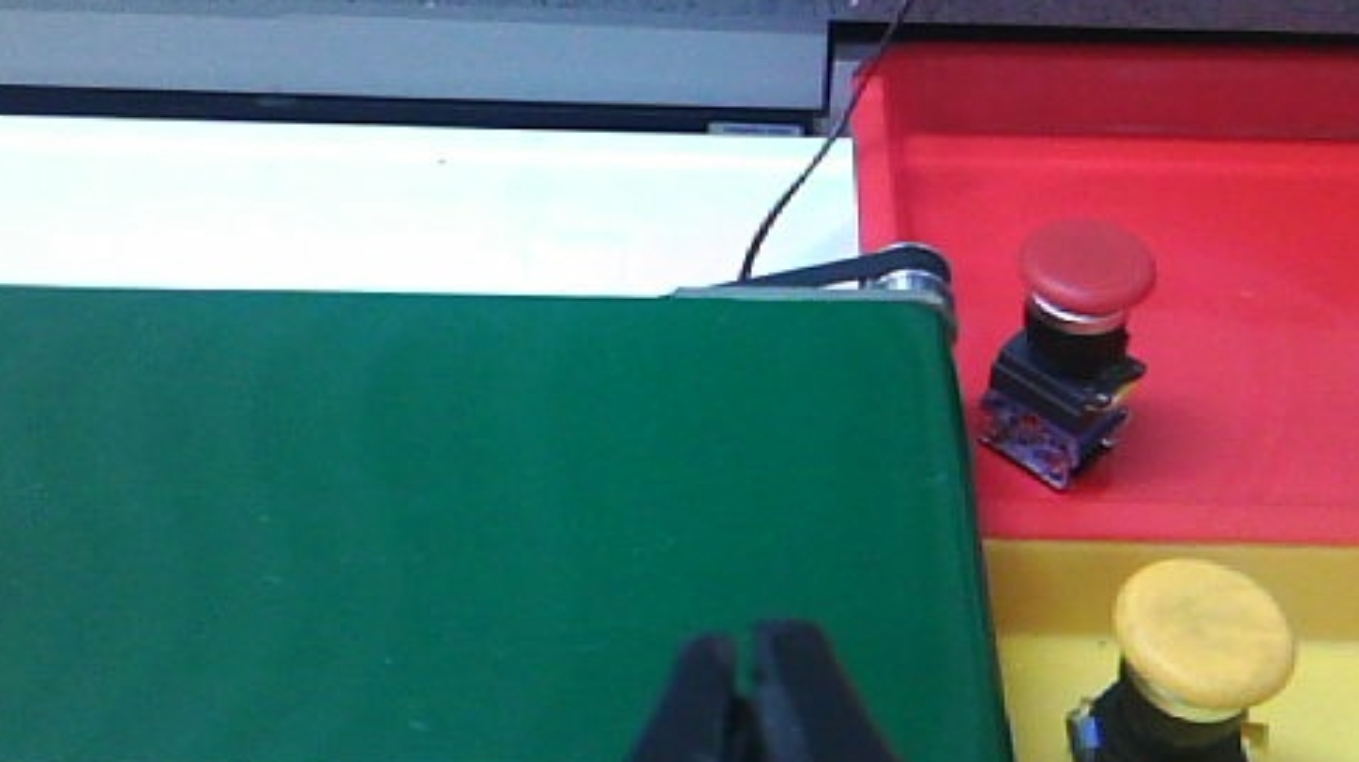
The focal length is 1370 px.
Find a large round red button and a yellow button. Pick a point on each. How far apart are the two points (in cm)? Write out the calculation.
Large round red button: at (1093, 268), depth: about 38.3 cm
Yellow button: at (1205, 634), depth: about 29.5 cm
Offset across the image: about 8.4 cm
Depth offset = 38.3 - 29.5 = 8.8 cm
Distance = sqrt(offset across the image^2 + depth offset^2) = sqrt(8.4^2 + 8.8^2) = 12.2 cm
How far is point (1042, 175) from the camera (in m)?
0.547
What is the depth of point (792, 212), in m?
0.530
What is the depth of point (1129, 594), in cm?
30.3
